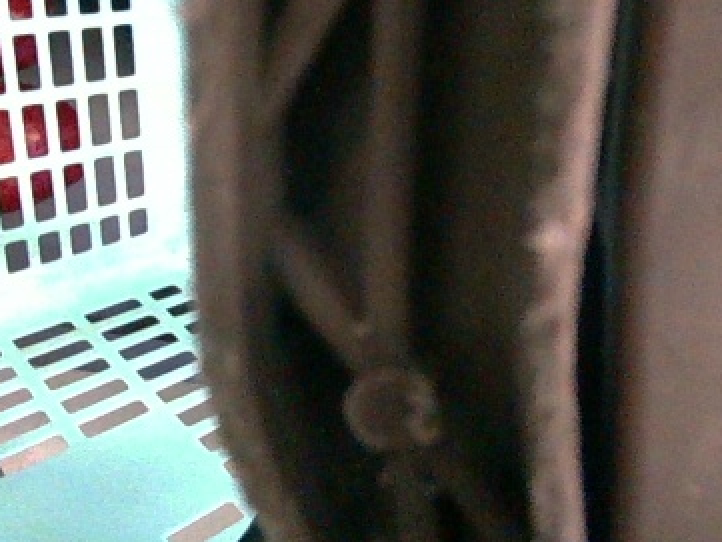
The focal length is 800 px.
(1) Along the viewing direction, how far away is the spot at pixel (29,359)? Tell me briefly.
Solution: 30.9 centimetres.
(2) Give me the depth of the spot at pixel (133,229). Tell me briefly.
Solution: 35.2 centimetres.
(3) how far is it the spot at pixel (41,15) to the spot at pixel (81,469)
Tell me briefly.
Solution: Best guess: 16.4 centimetres.
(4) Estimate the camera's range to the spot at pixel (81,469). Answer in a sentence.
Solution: That's 26.6 centimetres.
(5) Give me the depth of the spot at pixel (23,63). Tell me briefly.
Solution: About 29.6 centimetres.
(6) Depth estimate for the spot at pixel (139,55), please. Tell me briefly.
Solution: About 32.3 centimetres.
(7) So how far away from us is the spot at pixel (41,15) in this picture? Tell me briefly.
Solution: Roughly 29.2 centimetres.
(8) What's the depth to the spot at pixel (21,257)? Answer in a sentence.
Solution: The camera is 32.1 centimetres from the spot at pixel (21,257).
